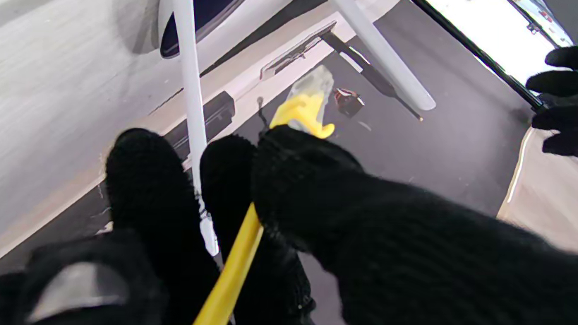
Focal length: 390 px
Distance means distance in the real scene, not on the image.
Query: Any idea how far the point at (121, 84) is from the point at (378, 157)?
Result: 48.4 cm.
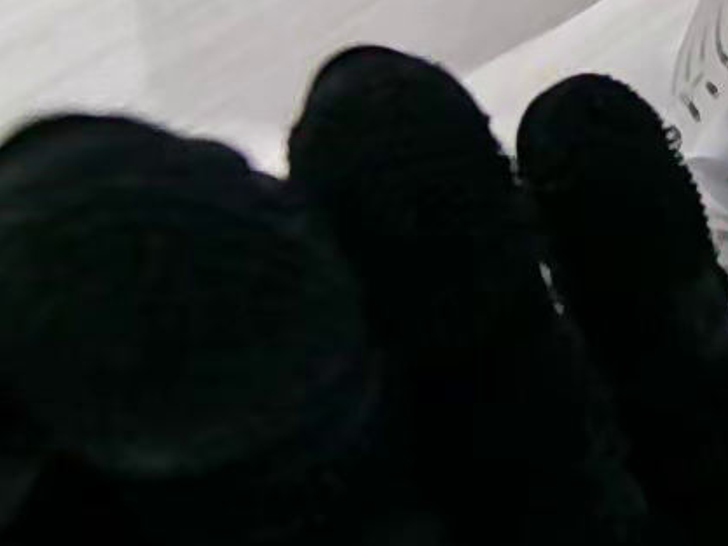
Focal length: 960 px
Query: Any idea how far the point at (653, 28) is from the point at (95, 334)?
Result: 22.6 cm.
